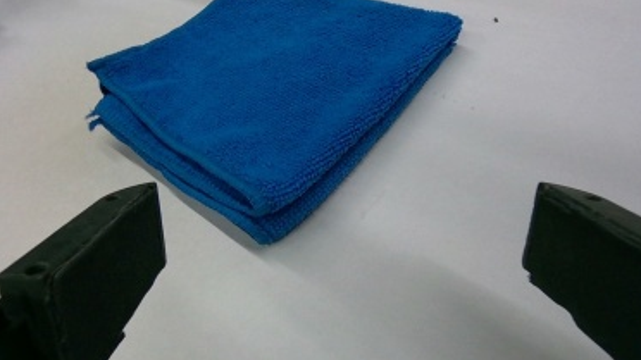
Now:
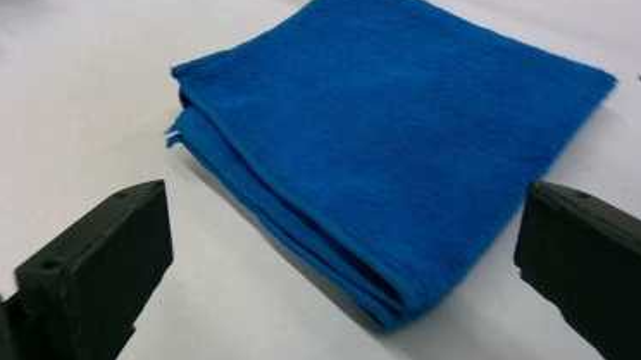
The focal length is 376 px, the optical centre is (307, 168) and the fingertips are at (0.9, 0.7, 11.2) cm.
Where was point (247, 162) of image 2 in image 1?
[152, 130]
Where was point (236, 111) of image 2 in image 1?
[145, 92]
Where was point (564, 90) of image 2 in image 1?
[416, 34]
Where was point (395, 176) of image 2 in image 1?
[271, 121]
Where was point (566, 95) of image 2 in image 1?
[417, 37]
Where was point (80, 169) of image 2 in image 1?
[24, 165]
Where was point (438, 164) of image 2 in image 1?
[308, 107]
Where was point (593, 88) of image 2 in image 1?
[439, 28]
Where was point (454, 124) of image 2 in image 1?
[325, 75]
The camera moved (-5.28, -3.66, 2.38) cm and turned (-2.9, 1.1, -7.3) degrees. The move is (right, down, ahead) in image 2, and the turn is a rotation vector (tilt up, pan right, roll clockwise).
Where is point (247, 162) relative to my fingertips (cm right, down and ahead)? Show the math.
Match in image 1: (152, 130)
Lens distortion: small
With the camera's turn undone = (152, 130) rotated by (2.9, -1.1, 7.3) degrees = (150, 90)
Disparity in x = 150 − 247 = -97 px
Pixels from centre = 150 − 307 = -157 px
Depth = (focal length × move right − pixels from centre × move ahead) ÷ disparity = (376 × (-5.28) − (-157) × 2.38) ÷ (-97) = (-1985.28 − (-373.66)) ÷ (-97) = -1611.62 ÷ (-97) = 16.6 cm
Right of the camera = (x − centre x) × depth ÷ focal length = (247 − 307) × 16.6 ÷ 376 = -2.6 cm
Down from the camera = (y − centre y) × depth ÷ focal length = (162 − 168) × 16.6 ÷ 376 = -0.3 cm
From the fingertips = (right, down, depth) − fingertips = (-2.6, -0.3, 16.6) − (0.9, 0.7, 11.2) = (-3.5, -1.0, 5.4) cm
If I closed now, would that point be between the fingertips? no
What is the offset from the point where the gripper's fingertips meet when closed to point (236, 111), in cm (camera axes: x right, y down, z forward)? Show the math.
Match in image 1: (145, 92)
Lens distortion: small
With the camera's turn undone = (145, 92) rotated by (2.9, -1.1, 7.3) degrees = (147, 50)
Disparity in x = 147 − 236 = -89 px
Pixels from centre = 147 − 307 = -160 px
Depth = (focal length × move right − pixels from centre × move ahead) ÷ disparity = (376 × (-5.28) − (-160) × 2.38) ÷ (-89) = (-1985.28 − (-380.8)) ÷ (-89) = -1604.48 ÷ (-89) = 18.0 cm
Right of the camera = (x − centre x) × depth ÷ focal length = (236 − 307) × 18.0 ÷ 376 = -3.4 cm
Down from the camera = (y − centre y) × depth ÷ focal length = (111 − 168) × 18.0 ÷ 376 = -2.7 cm
From the fingertips = (right, down, depth) − fingertips = (-3.4, -2.7, 18.0) − (0.9, 0.7, 11.2) = (-4.3, -3.4, 6.8) cm
If I closed now, would that point be between the fingertips? no
